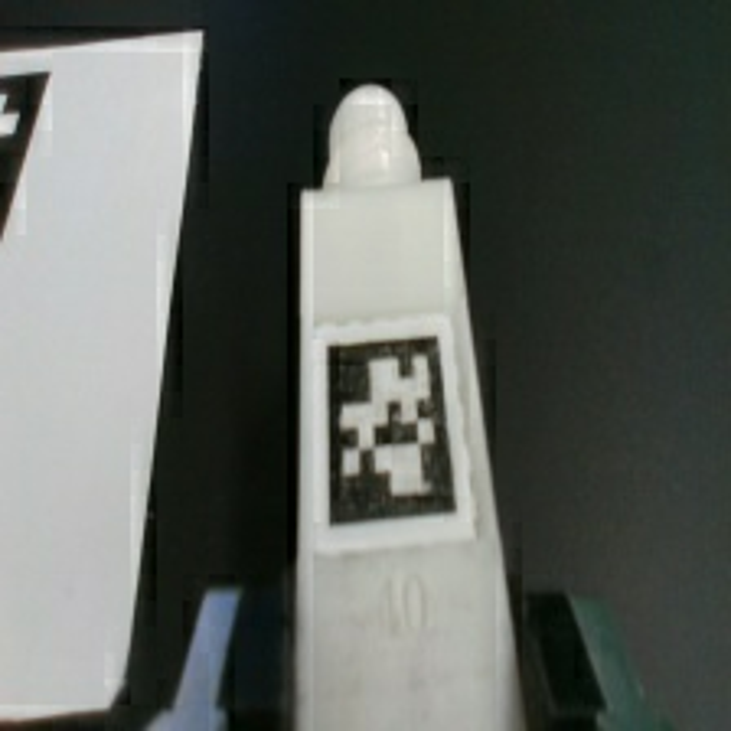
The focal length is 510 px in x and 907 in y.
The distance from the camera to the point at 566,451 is 4.5in.
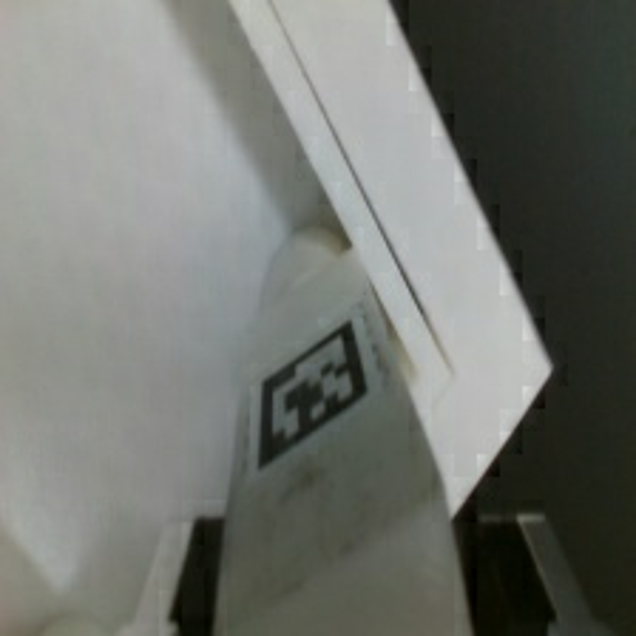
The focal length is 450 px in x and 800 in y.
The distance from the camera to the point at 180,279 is 5.5in.
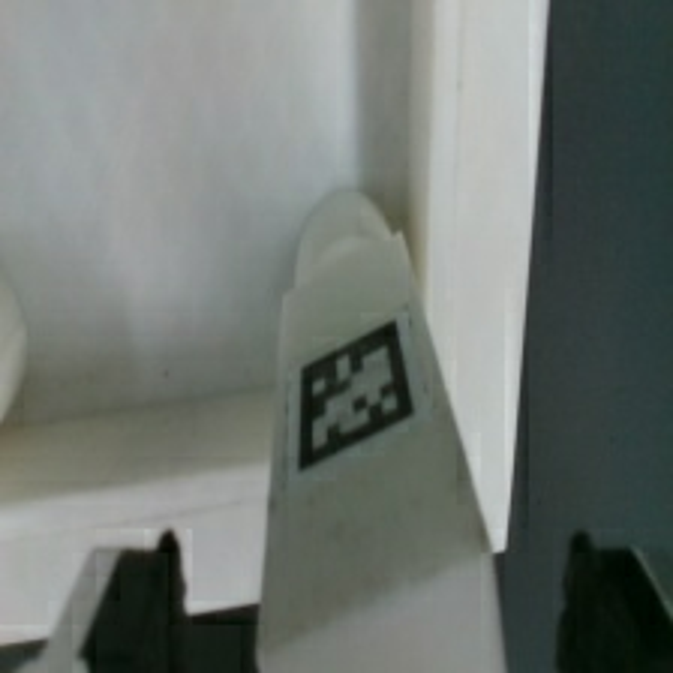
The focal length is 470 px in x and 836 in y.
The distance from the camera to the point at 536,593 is 7.5in.
